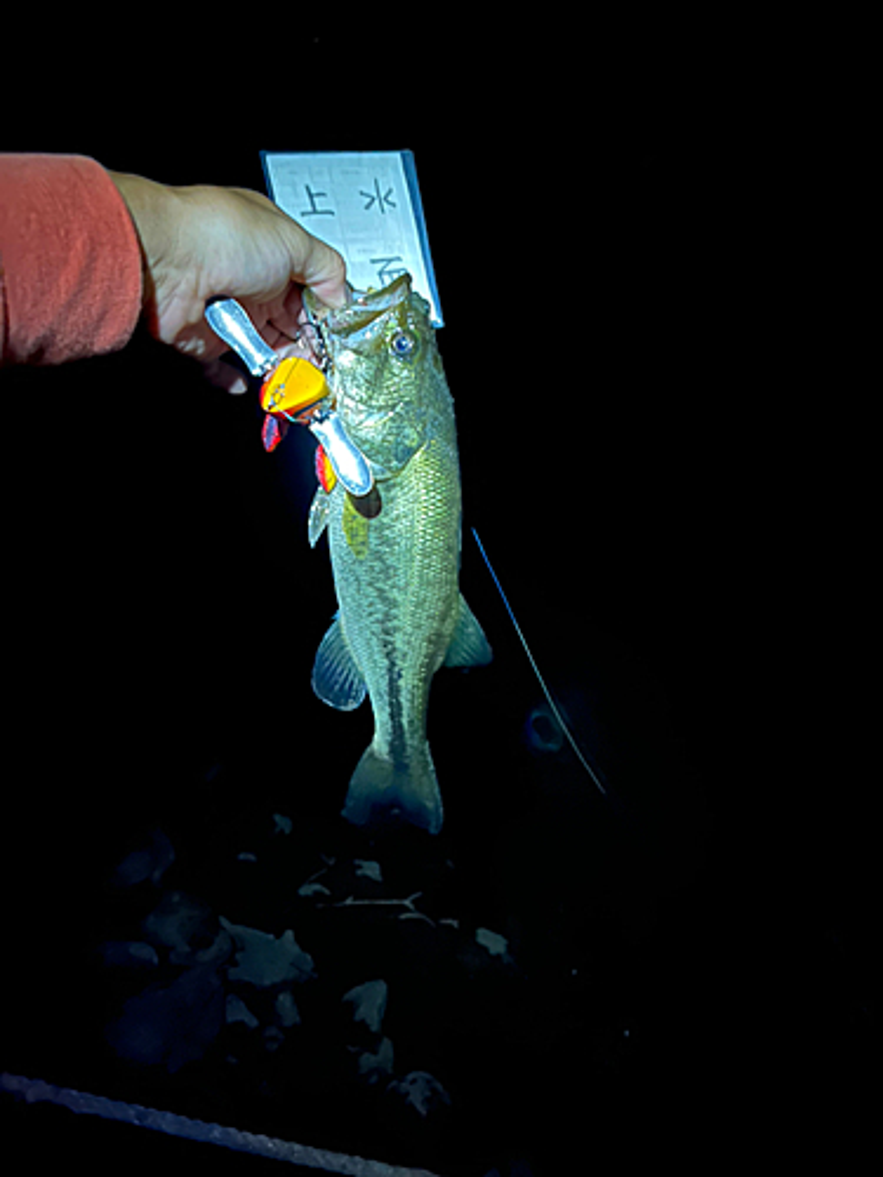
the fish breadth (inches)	3.3
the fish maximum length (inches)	11.8
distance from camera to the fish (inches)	14.6
